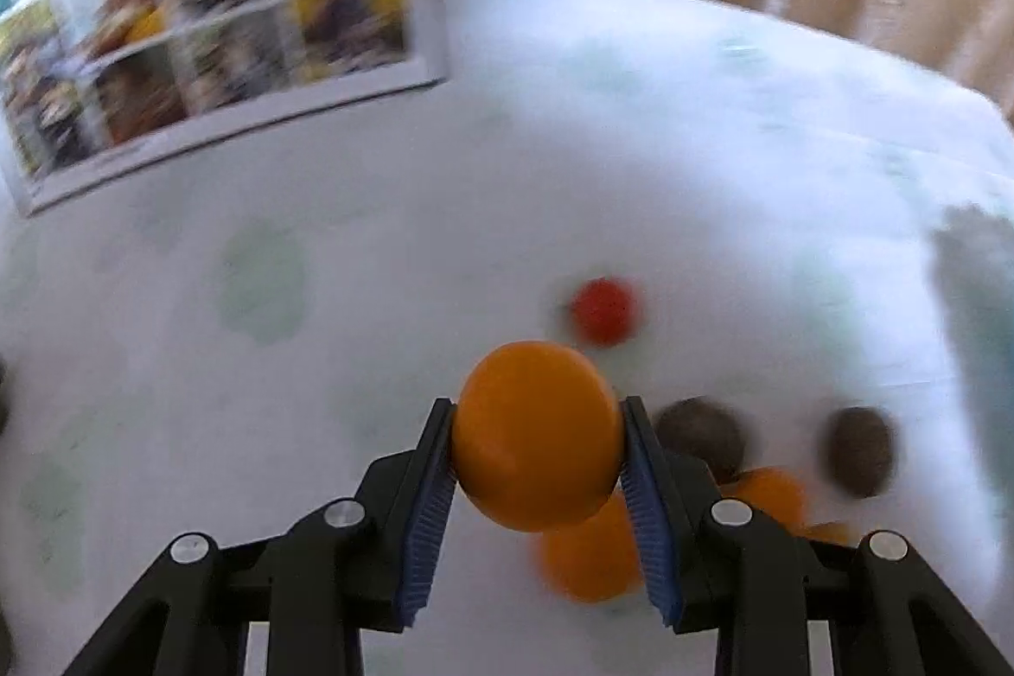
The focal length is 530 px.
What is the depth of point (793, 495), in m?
0.162
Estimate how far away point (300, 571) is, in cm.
6.1
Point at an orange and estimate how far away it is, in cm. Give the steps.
Location: (535, 430)
Edges: (452, 436), (621, 436)
Apparent span = 621 − 452 = 169 px
True span ≈ 3.4 cm
Depth = focal length × true span / apparent span = 530 × 3.4 / 169 = 10.7 cm
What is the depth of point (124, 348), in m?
0.193
